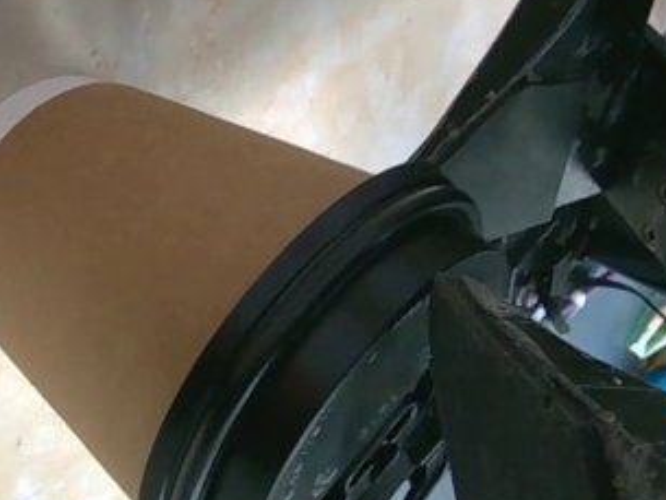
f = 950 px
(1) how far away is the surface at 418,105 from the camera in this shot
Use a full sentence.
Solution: Looking through the camera, the surface at 418,105 is about 36cm away.
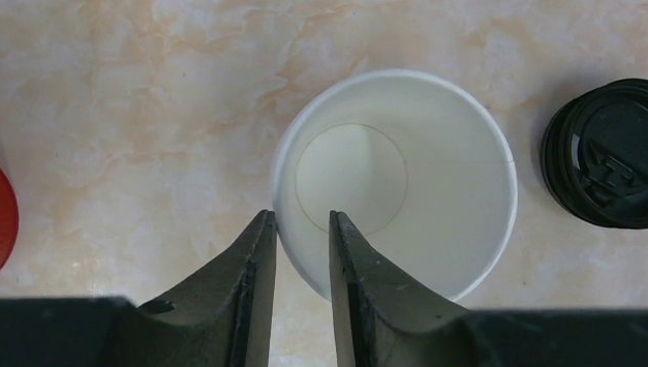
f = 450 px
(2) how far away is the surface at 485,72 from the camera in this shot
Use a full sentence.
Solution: Looking through the camera, the surface at 485,72 is about 31cm away.
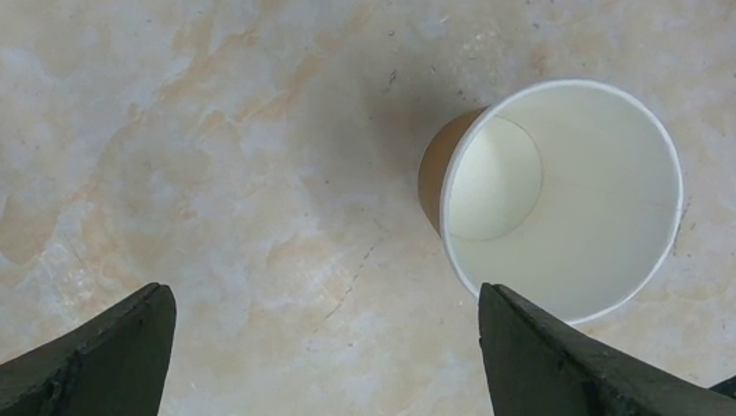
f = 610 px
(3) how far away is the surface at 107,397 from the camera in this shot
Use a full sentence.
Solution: Looking through the camera, the surface at 107,397 is about 10cm away.
